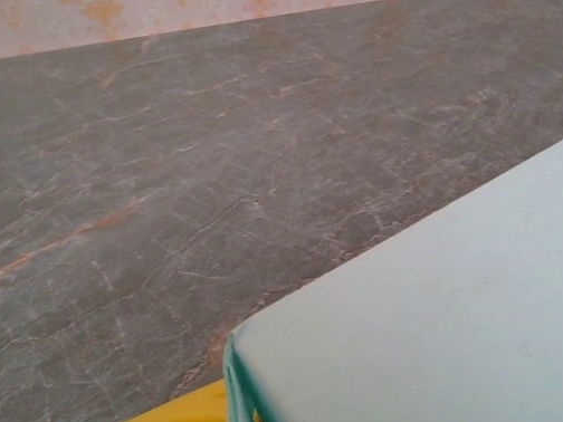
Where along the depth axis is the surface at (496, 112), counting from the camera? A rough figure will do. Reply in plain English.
The picture puts the surface at (496, 112) at a depth of 0.29 m.
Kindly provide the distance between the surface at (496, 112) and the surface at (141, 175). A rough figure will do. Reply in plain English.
The distance separating the surface at (496, 112) and the surface at (141, 175) is roughly 0.23 m.
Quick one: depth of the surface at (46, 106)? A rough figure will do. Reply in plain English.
The picture puts the surface at (46, 106) at a depth of 0.32 m.
